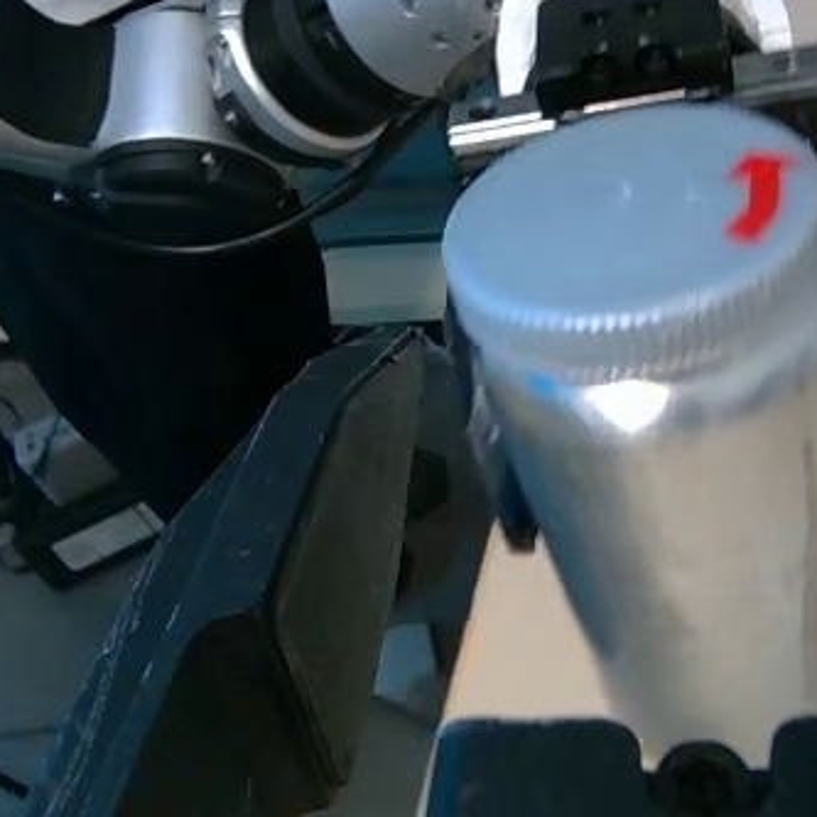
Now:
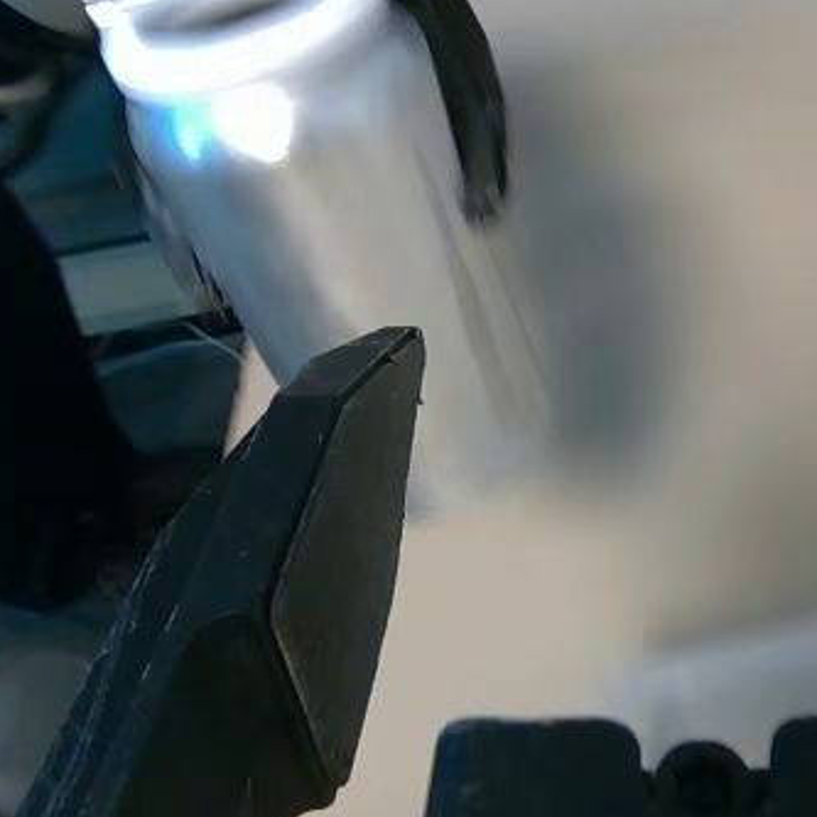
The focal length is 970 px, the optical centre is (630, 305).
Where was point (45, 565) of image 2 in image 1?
hidden
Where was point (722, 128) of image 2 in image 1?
out of view
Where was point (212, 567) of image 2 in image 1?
on the gripper
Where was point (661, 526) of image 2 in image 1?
out of view
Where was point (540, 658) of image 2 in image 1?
out of view
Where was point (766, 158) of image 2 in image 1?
out of view
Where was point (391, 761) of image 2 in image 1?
out of view
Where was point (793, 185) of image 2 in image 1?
out of view
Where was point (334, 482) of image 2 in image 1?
on the gripper
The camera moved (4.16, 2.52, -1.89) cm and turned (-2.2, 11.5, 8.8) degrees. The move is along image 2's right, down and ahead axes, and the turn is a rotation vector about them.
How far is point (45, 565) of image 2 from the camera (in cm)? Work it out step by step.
In image 1: hidden, so can't triangulate
Depth ≈ 108.7 cm
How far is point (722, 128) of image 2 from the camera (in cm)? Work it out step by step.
In image 1: out of view, so can't triangulate
Depth ≈ 48.6 cm
